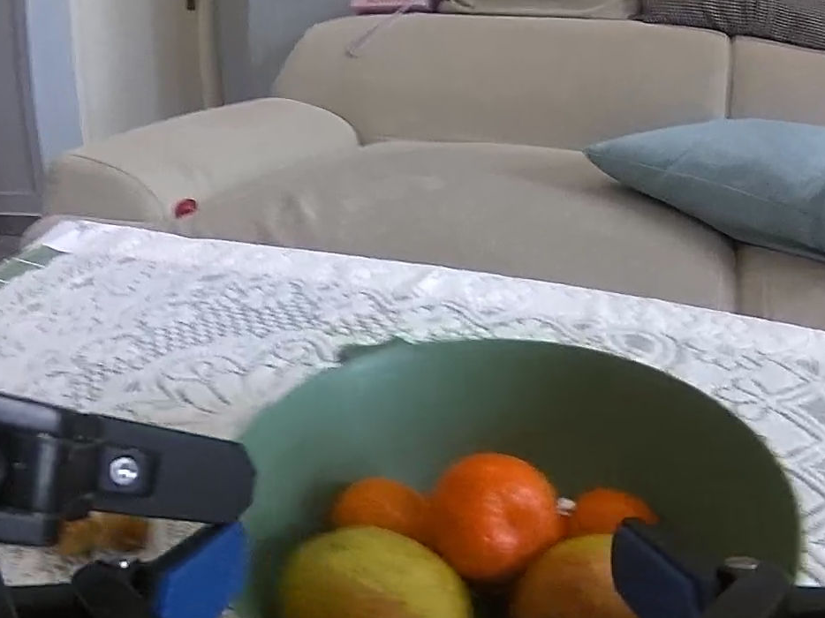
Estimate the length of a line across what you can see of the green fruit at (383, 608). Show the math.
Real size ≈ 6.2 cm
Opposite edges: (278, 608), (471, 608)
Size in the image = 471 - 278 = 193 px
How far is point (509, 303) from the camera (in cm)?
54.2
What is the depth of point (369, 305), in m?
0.54
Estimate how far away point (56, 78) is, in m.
2.03
